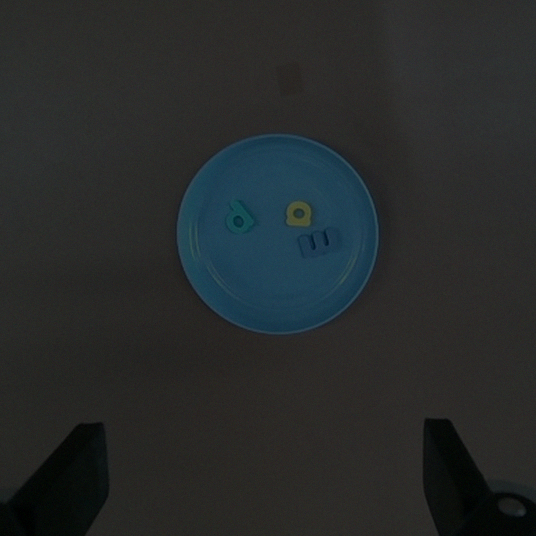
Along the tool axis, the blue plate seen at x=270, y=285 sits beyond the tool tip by 385 mm.
